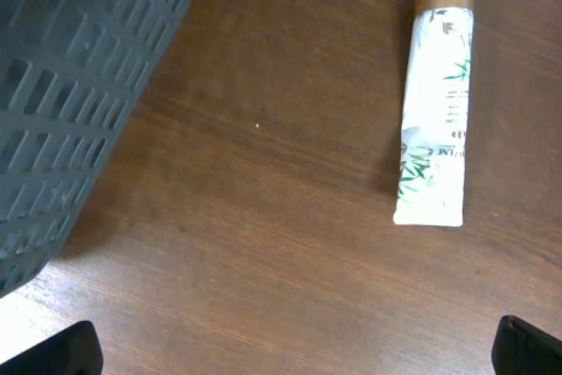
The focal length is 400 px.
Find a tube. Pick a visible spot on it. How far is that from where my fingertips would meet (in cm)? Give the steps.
Where the fingertips would meet: at (296, 341), depth ≈ 9.5 cm
Tube: at (439, 63), depth ≈ 32.9 cm
Ahead = object depth - fingertip depth = 32.9 - 9.5 = 23.4 cm
Right of the fingertips ≈ 11.6 cm
Down from the fingertips ≈ -14.7 cm
Distance = √(ahead² + right² + down²) = √(23.4² + 11.6² + (-14.7)²) = 30.0 cm
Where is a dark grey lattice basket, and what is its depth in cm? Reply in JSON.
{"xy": [35, 51], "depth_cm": 19.9}
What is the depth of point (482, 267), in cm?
38.1
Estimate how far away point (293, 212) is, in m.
0.379
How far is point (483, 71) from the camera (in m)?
0.372
